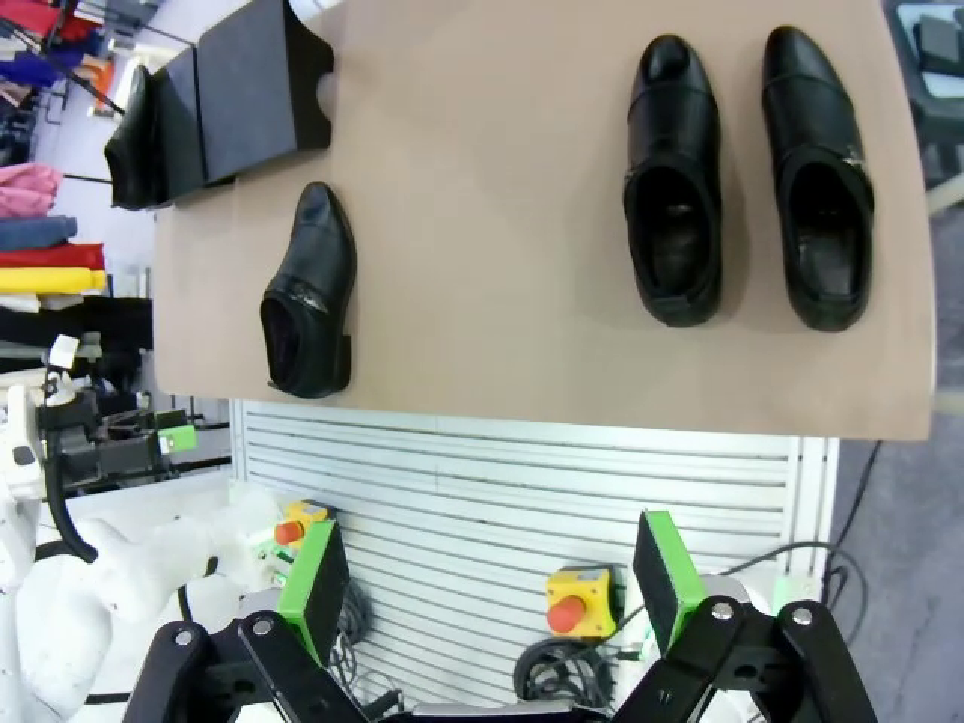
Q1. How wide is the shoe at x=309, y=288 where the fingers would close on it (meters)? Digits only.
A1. 0.103

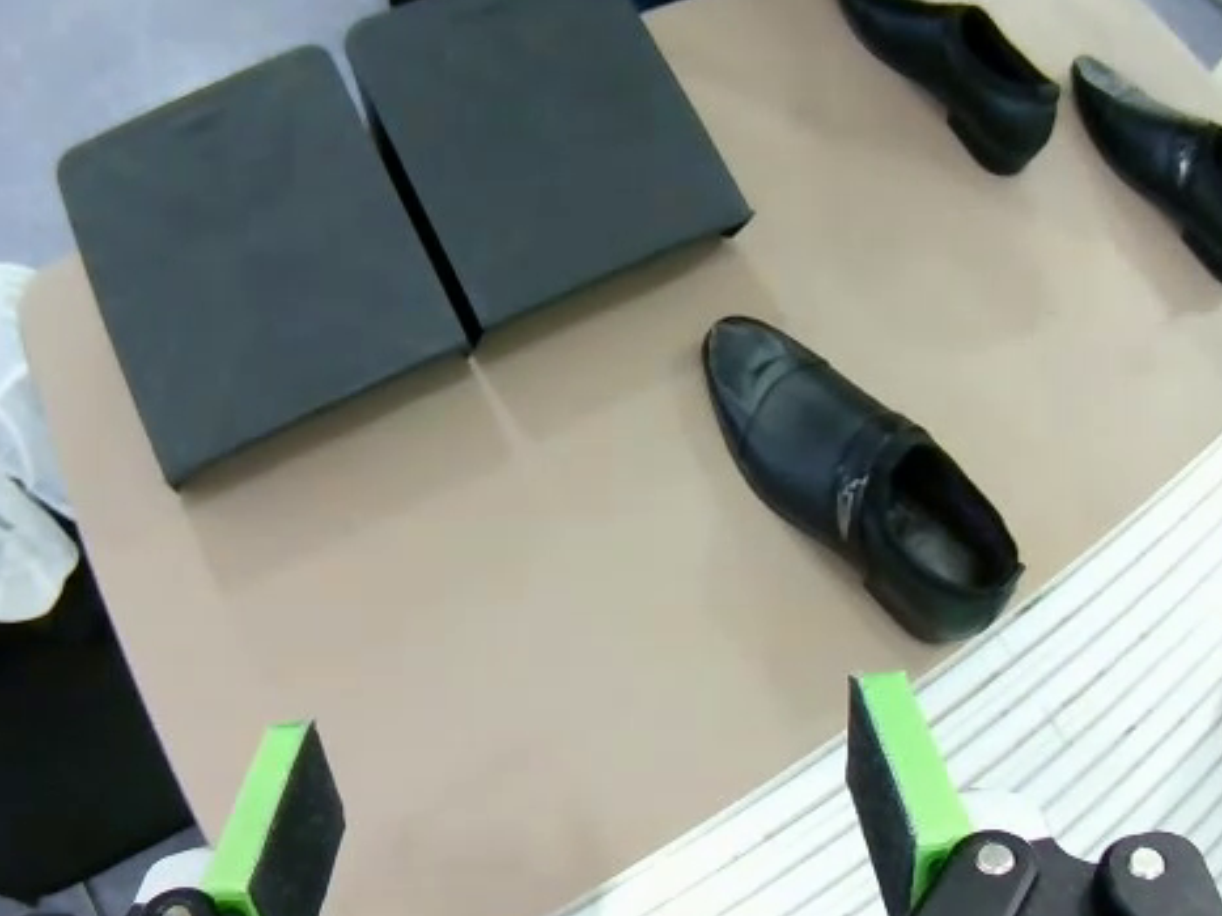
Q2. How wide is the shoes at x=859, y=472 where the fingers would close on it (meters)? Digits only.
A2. 0.100

